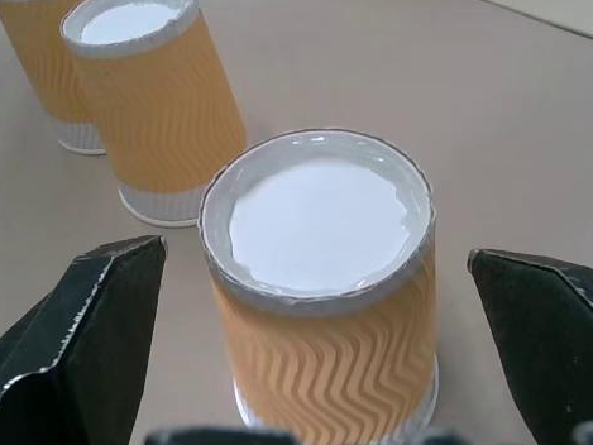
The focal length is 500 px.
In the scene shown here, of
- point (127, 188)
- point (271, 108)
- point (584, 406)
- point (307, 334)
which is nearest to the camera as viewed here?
point (584, 406)

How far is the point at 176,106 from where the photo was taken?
7.73 inches

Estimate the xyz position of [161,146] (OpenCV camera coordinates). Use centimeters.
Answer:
(-5.5, -3.1, 20.3)

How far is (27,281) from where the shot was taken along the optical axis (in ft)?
0.706

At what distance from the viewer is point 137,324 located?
83mm

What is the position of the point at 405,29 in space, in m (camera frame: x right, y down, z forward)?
(0.069, -0.123, 0.322)

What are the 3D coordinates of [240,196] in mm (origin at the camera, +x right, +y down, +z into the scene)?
(-14, -6, 125)

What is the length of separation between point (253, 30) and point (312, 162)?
246mm

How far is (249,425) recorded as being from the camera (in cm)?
15.8

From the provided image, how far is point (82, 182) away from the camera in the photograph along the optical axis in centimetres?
25.6

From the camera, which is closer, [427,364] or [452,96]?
[427,364]

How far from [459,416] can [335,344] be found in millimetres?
69

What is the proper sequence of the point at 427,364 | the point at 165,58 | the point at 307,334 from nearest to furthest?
the point at 307,334, the point at 427,364, the point at 165,58

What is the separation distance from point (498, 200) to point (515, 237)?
2.1 cm

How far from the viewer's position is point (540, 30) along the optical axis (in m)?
0.303

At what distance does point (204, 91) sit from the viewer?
20.3 centimetres

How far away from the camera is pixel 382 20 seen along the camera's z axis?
333mm

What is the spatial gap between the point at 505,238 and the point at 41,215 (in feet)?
0.703

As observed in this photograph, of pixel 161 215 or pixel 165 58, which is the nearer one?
pixel 165 58

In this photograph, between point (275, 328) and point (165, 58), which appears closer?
point (275, 328)

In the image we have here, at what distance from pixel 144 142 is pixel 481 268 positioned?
14.6cm

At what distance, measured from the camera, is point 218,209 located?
0.402 ft

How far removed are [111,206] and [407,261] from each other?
0.176 m
